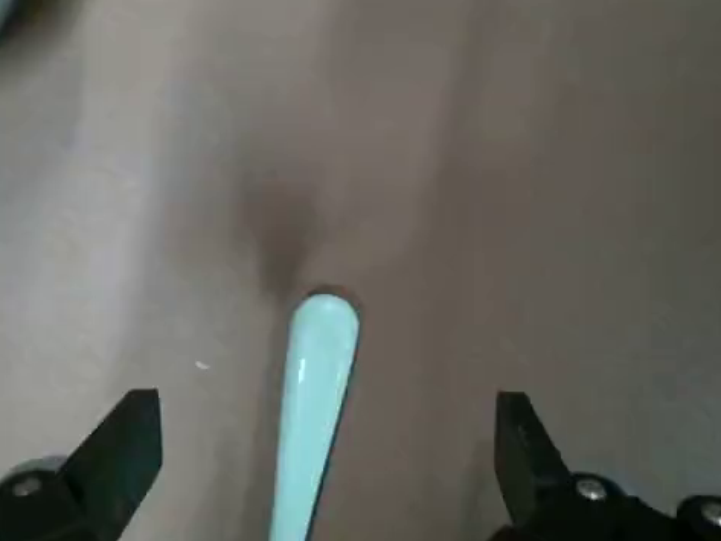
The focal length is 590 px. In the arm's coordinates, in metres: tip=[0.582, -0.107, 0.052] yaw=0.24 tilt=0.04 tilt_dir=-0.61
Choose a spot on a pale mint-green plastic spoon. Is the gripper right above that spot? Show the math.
Pale mint-green plastic spoon: pixel (323, 332)
Going straight down, the gripper lands at: (337, 338)
Gap right in the image ≈ -0.005 m
Gap up in the image ≈ 0.002 m
Image right, in the arm's axes = (cos(yaw), sin(yaw)) = (cos(0.24), sin(0.24)) = (0.971, 0.238)
Image up, in the arm's axes = (-sin(yaw), cos(yaw)) = (-0.238, 0.971)
Move = gap right * image right + gap up * image up = -0.005 * (0.971, 0.238) + 0.002 * (-0.238, 0.971) = (-0.005, 0.001) m
Target = tip + move = (0.582, -0.107) + (-0.005, 0.001) = (0.577, -0.106) m
Distance to move = sqrt((-0.005)^2 + 0.001^2) = 0.005 m
Lined up (within 0.02 m)? 0.005 < 0.02, so yes
